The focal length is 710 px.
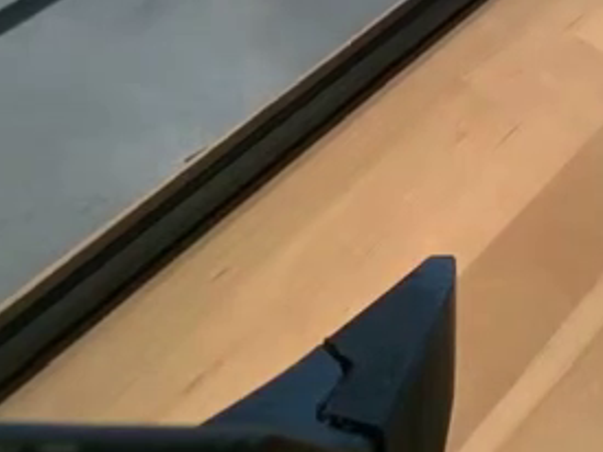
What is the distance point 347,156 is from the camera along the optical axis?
345mm

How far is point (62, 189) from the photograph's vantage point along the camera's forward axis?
1.44 m

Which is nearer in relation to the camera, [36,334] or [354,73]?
[36,334]

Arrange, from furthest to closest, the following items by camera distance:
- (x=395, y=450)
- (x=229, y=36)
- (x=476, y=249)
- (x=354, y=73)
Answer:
(x=229, y=36), (x=354, y=73), (x=476, y=249), (x=395, y=450)

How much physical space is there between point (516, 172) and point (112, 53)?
1.41 m

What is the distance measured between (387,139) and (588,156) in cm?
9.9

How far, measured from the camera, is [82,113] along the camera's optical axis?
60.32 inches

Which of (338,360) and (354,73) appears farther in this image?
(354,73)

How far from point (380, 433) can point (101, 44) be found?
1671 mm

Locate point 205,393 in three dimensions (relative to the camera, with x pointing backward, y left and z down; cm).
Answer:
(-29.9, 3.5, 6.5)

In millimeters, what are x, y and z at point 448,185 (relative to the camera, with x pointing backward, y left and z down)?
(-329, -69, -19)

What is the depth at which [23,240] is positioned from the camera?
1398 mm

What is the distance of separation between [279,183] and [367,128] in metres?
0.05

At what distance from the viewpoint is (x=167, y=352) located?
1.020 ft

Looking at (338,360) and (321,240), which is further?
(321,240)

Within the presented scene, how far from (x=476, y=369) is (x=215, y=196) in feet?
0.46

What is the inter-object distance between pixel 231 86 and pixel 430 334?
147.1cm

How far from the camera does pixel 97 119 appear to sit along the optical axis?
1.52m

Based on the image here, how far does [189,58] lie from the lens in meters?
1.57

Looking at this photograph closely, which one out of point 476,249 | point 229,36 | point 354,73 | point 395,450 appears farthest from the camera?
point 229,36

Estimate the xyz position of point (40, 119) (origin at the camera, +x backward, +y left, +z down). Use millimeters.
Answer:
(-1537, 502, -215)

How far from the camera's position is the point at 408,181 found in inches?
13.12

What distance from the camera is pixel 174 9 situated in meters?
1.65
